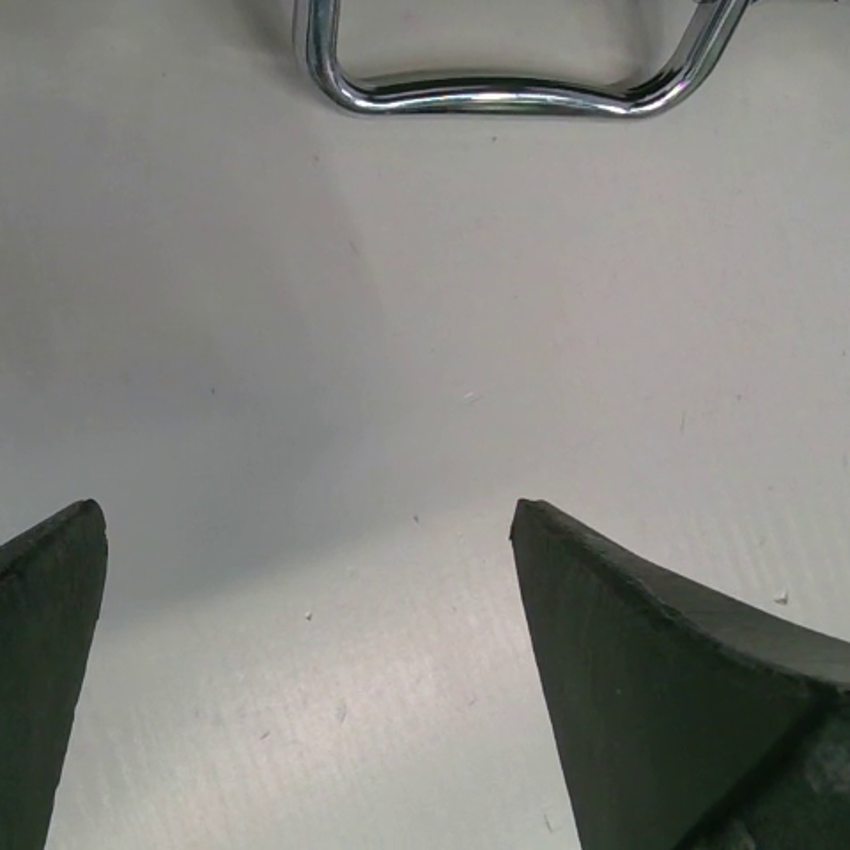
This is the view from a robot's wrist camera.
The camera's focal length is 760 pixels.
(1) Test item: indicate whether the chrome handle located at column 436, row 96 is located left or right of the gripper.
Solution: right
(2) how much further forward from the jaw tips to the chrome handle located at column 436, row 96
Solution: 4.4 inches
